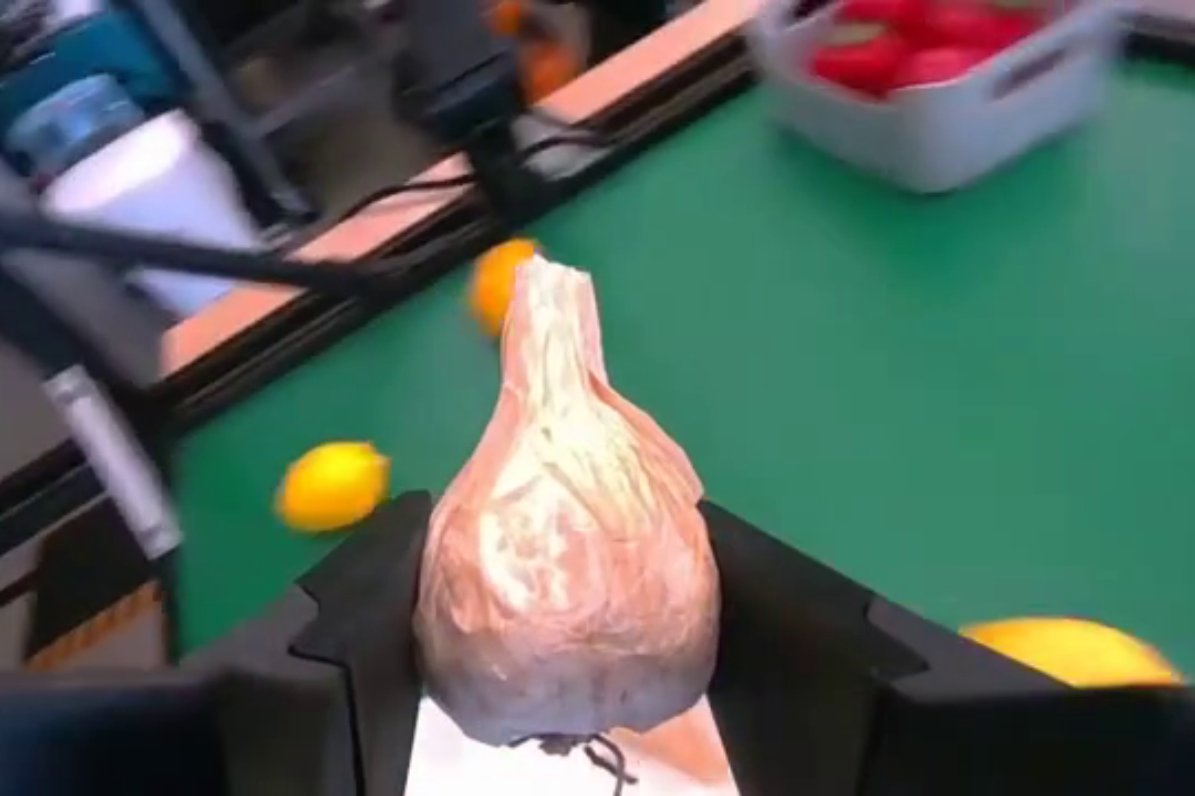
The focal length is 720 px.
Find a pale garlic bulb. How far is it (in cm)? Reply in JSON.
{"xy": [565, 556], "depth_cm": 8.4}
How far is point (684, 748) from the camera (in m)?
0.302
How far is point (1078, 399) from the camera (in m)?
0.338
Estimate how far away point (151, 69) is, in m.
2.308
